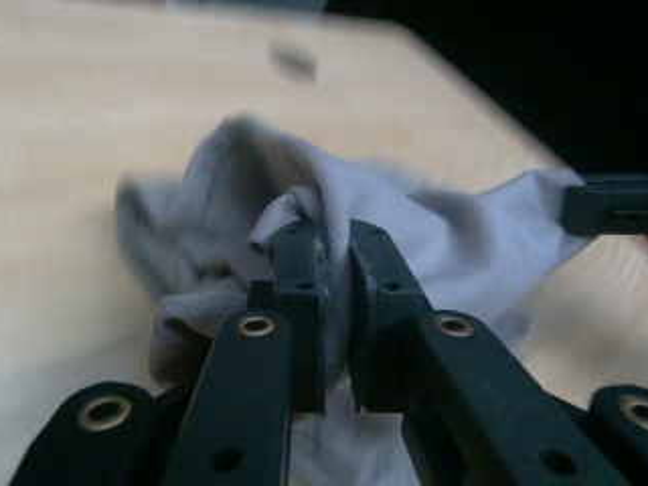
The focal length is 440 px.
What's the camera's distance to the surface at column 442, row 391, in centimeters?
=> 6.3
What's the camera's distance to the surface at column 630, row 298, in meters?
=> 0.357
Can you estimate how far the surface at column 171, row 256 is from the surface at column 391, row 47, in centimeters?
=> 43.4
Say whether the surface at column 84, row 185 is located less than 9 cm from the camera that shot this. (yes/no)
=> No
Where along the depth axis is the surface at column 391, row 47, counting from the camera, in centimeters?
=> 51.6
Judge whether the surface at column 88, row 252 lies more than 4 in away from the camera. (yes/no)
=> Yes
